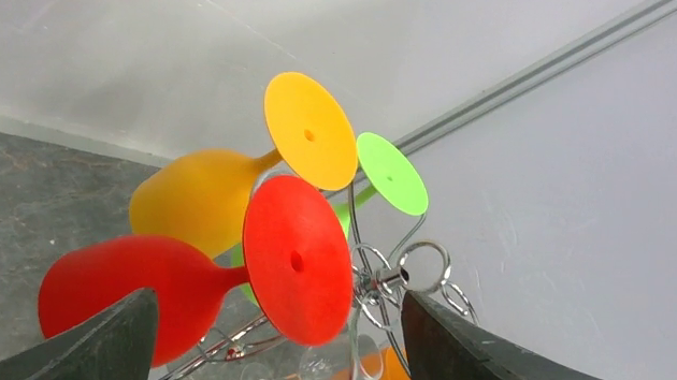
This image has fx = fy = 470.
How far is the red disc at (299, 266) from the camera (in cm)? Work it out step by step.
True size ≈ 7.3 cm
Edge pixels: (278, 176), (317, 344)
Size in the image = √((317 - 278)² + (344 - 176)²) = 172 px
Depth = focal length × true size / size in the image = 470 × 7.3 / 172 = 19.9 cm
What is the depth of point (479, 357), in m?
0.091
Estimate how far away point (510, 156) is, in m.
0.766
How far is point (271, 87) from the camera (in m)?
0.262
